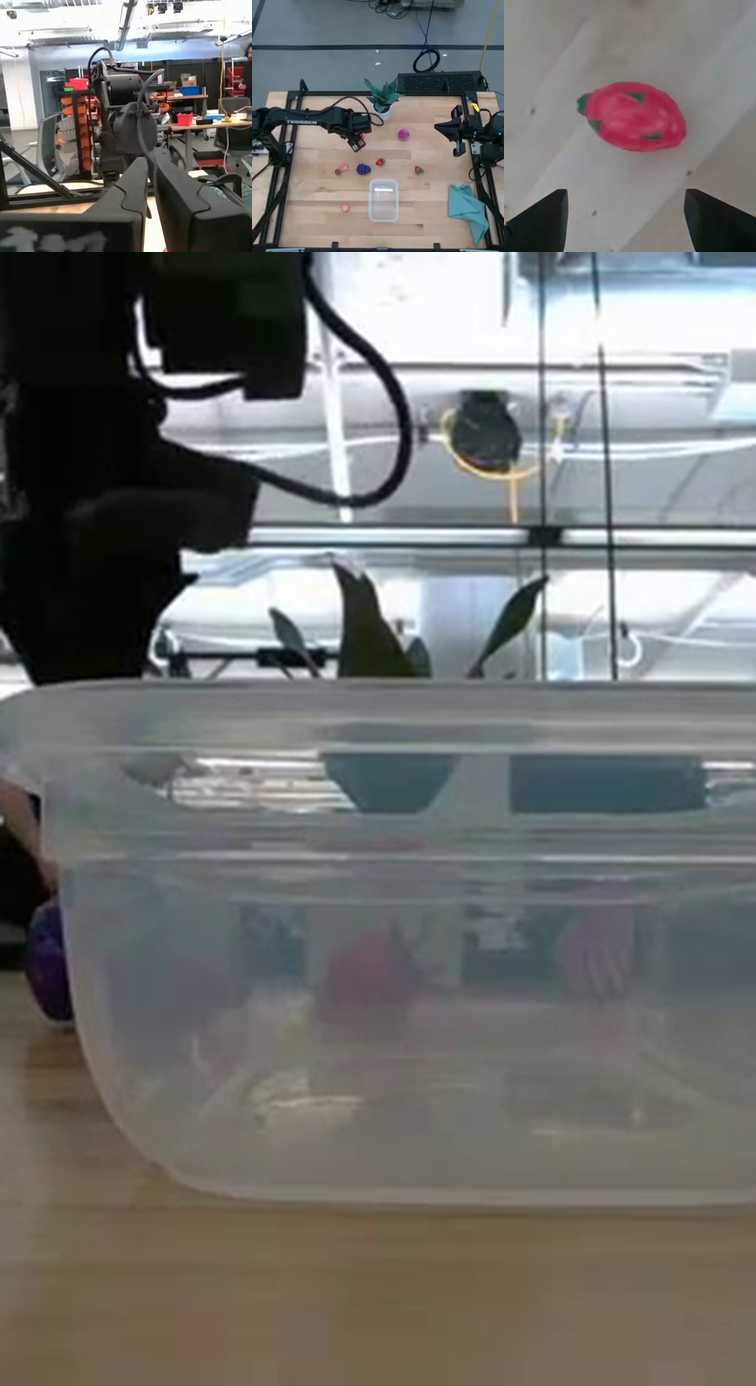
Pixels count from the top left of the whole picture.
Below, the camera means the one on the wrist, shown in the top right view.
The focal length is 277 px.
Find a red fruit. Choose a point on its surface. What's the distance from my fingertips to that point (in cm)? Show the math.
Where the fingertips would meet: at (629, 204), depth ≈ 11.0 cm
Red fruit: at (631, 117), depth ≈ 17.7 cm
Forward = object depth - fingertip depth = 17.7 - 11.0 = 6.7 cm
Right of the fingertips ≈ 0.8 cm
Down from the fingertips ≈ -4.4 cm
Straight-line distance = sqrt(forward^2 + right^2 + down^2) = sqrt(6.7^2 + 0.8^2 + (-4.4)^2) = 8.1 cm
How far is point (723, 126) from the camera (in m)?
0.205
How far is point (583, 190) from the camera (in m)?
0.233
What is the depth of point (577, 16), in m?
0.216
